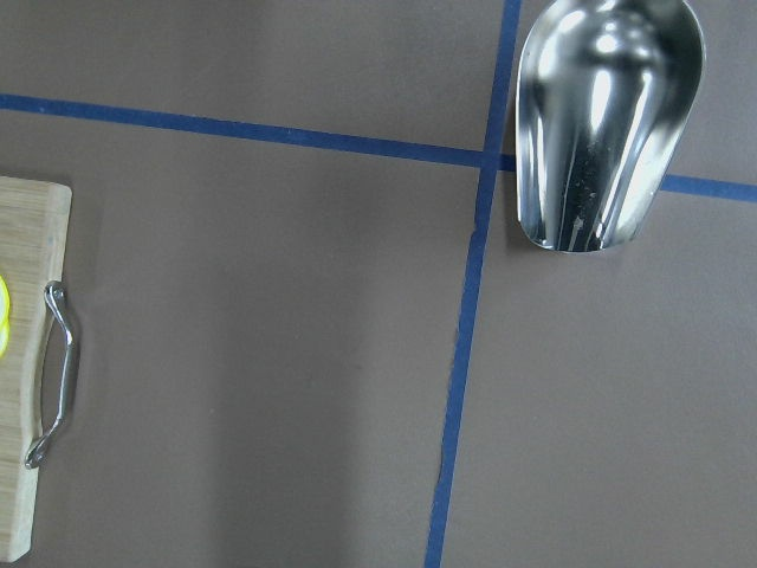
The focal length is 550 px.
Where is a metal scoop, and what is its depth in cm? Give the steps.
Position in the image: (610, 71)
Opposite edges: (517, 126), (684, 126)
Size in pixels = 684 - 517 = 167 px
Physical size ≈ 8.9 cm
Depth = focal length · physical size / size in pixels = 550 · 8.9 / 167 = 29.3 cm
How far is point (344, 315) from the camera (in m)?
0.342
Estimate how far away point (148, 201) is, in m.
0.347
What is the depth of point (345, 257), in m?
0.341
